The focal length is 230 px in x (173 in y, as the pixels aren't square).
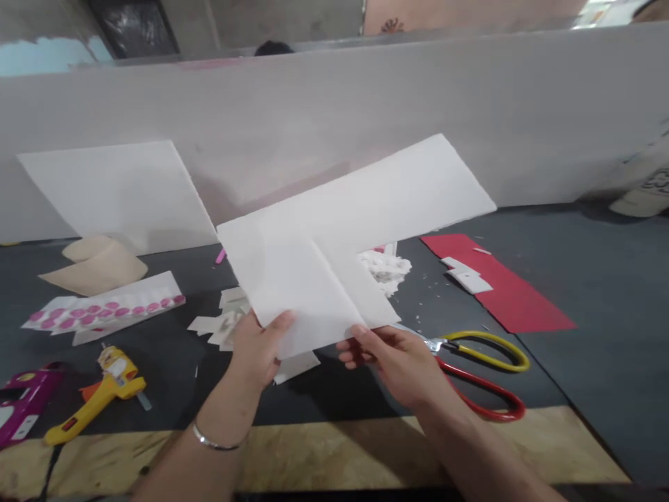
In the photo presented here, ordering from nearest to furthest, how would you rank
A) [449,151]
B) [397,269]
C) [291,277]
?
[291,277], [449,151], [397,269]

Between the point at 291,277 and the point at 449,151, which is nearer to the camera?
the point at 291,277

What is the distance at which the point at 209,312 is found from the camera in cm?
36.7

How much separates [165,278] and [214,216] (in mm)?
219

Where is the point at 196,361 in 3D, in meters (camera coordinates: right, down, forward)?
(-0.206, 0.221, 0.301)

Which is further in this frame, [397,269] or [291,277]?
[397,269]

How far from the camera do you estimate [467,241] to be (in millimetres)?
583

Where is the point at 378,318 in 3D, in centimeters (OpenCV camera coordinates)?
(4.9, 10.5, 27.8)

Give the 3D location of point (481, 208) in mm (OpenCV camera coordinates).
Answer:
(169, -67, 310)

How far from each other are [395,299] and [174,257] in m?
0.504

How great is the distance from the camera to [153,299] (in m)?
0.356

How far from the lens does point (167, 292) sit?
38.5cm

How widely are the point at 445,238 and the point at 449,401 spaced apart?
453 millimetres

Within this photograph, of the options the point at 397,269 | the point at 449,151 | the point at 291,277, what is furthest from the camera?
the point at 397,269

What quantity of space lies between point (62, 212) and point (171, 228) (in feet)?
0.701

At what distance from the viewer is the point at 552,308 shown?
45.3 centimetres

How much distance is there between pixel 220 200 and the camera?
1.603 feet

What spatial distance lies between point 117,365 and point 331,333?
12.61 inches

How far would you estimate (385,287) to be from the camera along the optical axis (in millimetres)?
437

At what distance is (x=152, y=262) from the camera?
18.39 inches

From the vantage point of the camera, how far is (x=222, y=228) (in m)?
0.284

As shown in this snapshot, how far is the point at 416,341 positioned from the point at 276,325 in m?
0.156
